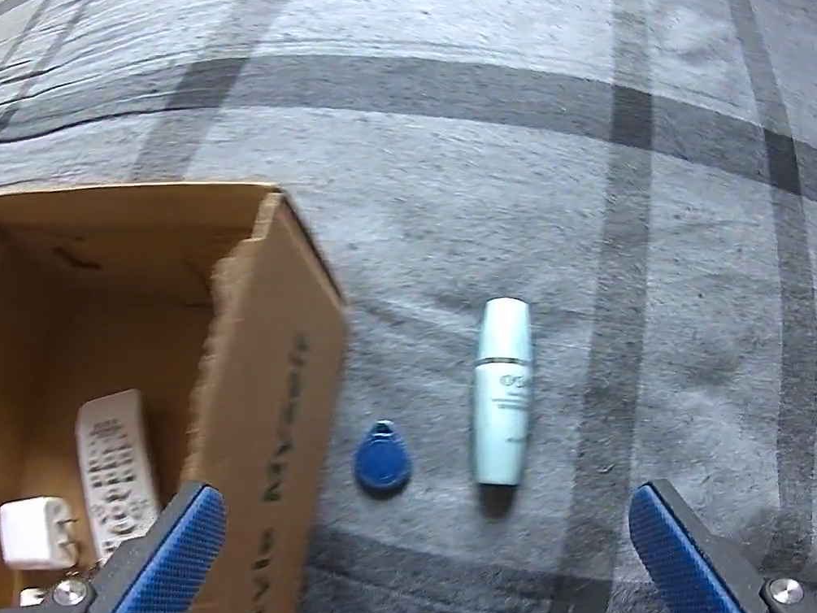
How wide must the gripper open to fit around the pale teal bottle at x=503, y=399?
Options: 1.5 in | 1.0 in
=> 1.0 in
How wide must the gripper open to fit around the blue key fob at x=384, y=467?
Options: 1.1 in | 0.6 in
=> 1.1 in
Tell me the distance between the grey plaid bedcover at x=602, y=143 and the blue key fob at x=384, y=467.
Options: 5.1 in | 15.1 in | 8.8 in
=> 8.8 in
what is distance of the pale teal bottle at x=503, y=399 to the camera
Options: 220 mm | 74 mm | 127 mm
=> 220 mm
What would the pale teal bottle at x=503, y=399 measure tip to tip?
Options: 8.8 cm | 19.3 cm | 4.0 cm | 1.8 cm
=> 8.8 cm
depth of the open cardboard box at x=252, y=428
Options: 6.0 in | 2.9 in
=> 6.0 in
